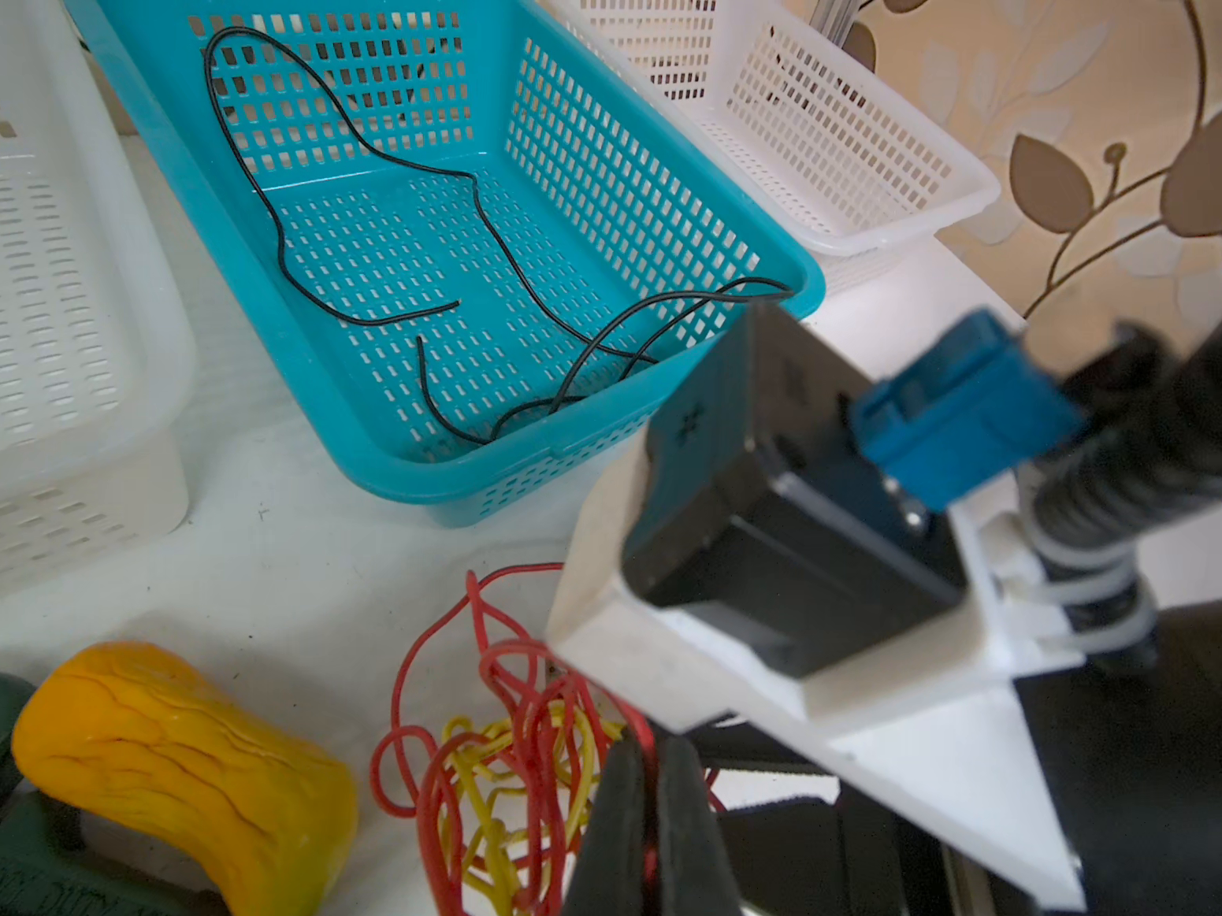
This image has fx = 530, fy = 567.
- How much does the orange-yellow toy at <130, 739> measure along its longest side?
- I'd guess 113mm.
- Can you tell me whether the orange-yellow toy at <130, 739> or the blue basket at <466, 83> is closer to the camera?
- It's the orange-yellow toy.
